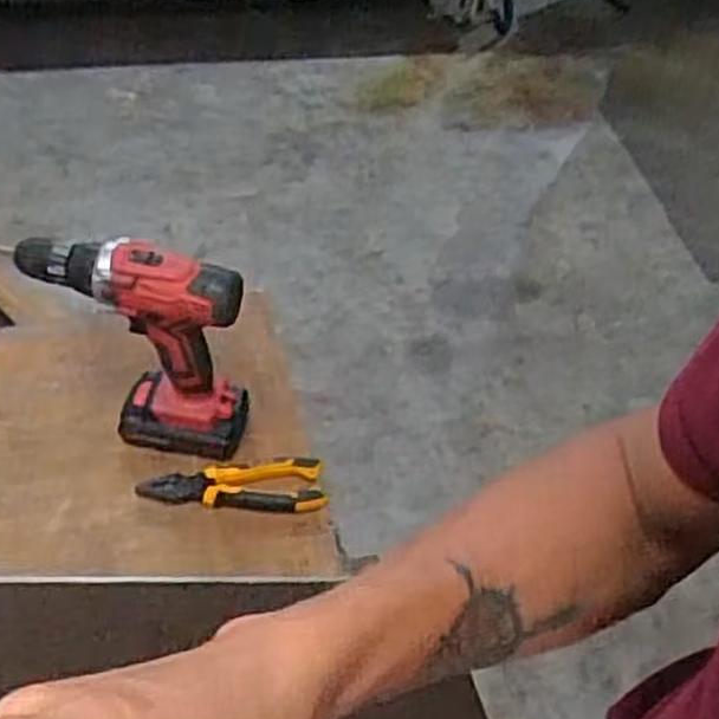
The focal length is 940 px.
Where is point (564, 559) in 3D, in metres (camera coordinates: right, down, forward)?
(0.083, 0.081, 0.379)

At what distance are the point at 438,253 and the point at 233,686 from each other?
226.6 cm

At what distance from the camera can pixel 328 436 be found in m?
1.97

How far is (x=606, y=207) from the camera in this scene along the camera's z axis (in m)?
2.70

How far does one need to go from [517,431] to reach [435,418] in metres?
0.19

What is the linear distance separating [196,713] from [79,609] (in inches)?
13.40

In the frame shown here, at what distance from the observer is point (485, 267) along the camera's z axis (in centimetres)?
246.1

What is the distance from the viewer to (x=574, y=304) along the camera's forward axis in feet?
7.94

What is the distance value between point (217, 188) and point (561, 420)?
44.12 inches

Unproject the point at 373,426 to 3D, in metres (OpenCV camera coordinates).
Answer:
(0.029, 0.144, 2.019)

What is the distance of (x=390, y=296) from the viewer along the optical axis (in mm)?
2321

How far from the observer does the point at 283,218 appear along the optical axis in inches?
100.42

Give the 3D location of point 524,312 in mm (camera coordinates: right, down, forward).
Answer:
(419, -118, 2384)

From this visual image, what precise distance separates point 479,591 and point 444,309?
1986 millimetres

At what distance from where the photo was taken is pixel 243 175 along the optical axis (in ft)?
8.66

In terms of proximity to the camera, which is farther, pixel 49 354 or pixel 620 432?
pixel 49 354

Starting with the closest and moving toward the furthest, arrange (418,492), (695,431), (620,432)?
(695,431) → (620,432) → (418,492)

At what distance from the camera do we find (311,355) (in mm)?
2139

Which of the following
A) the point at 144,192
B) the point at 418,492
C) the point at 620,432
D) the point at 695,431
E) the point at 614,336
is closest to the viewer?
the point at 695,431

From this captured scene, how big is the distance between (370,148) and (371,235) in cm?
42.9

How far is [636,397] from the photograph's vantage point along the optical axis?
7.296 feet

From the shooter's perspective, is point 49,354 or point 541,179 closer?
point 49,354

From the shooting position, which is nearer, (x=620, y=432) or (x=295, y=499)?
(x=620, y=432)
